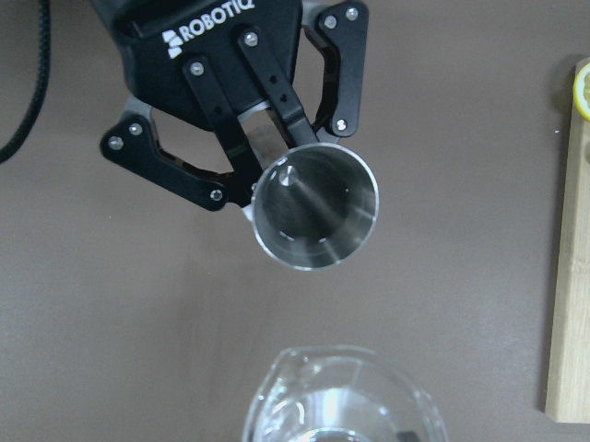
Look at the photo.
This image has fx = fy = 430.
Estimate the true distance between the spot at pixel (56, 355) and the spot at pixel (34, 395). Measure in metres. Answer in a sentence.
The direct distance between the spot at pixel (56, 355) and the spot at pixel (34, 395) works out to 0.040 m.
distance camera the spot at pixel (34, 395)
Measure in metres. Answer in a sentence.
The depth of the spot at pixel (34, 395) is 0.368 m.
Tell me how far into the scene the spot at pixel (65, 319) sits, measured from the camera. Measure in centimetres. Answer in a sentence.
In this image, the depth of the spot at pixel (65, 319) is roughly 36.8 cm.
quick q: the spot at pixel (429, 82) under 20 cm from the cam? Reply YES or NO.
NO.
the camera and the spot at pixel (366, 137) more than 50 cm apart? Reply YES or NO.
NO.
